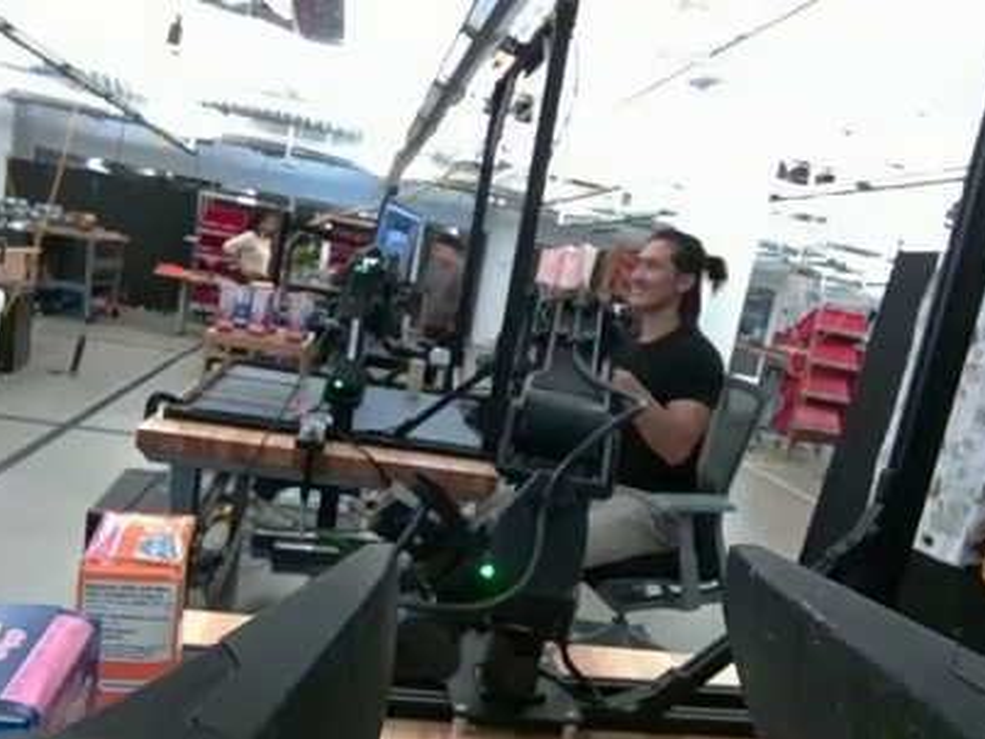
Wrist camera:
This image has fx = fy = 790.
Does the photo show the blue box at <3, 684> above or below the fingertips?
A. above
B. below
B. below
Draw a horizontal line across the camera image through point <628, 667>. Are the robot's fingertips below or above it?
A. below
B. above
B. above
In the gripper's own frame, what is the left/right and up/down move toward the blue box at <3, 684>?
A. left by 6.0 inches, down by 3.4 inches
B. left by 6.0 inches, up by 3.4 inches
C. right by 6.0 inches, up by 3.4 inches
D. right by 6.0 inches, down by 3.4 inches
A. left by 6.0 inches, down by 3.4 inches
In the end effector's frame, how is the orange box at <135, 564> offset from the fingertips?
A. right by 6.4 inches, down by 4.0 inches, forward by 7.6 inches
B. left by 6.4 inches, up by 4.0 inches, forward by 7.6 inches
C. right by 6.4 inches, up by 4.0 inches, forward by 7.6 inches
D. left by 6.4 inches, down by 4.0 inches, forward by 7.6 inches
D. left by 6.4 inches, down by 4.0 inches, forward by 7.6 inches
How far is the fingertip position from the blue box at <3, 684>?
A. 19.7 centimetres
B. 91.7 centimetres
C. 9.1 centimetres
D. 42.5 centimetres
A. 19.7 centimetres
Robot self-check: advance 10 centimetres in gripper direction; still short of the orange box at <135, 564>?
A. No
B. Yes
B. Yes
